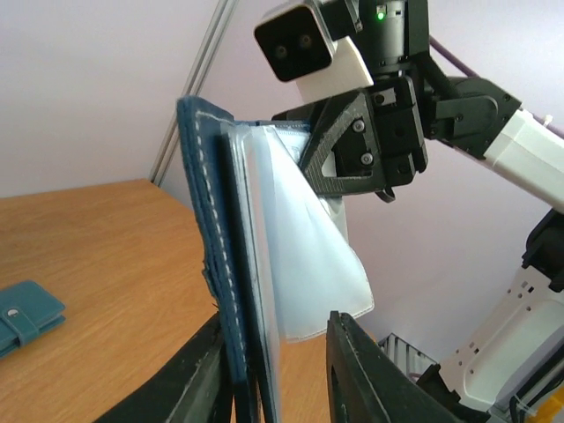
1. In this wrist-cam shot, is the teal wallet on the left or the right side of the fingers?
Left.
